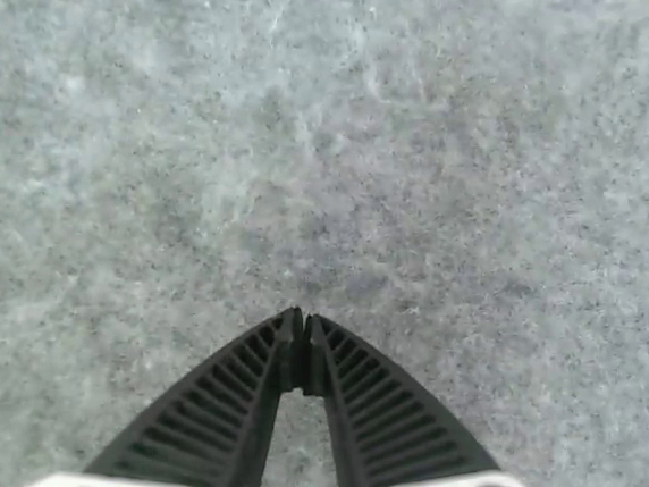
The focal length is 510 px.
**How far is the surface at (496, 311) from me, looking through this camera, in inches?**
6.3 inches

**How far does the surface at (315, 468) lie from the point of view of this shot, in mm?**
145 millimeters

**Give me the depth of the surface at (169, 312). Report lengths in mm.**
146 millimeters

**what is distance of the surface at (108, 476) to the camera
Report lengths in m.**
0.079 meters

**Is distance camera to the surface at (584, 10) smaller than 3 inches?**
no

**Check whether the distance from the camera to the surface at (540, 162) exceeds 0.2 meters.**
no

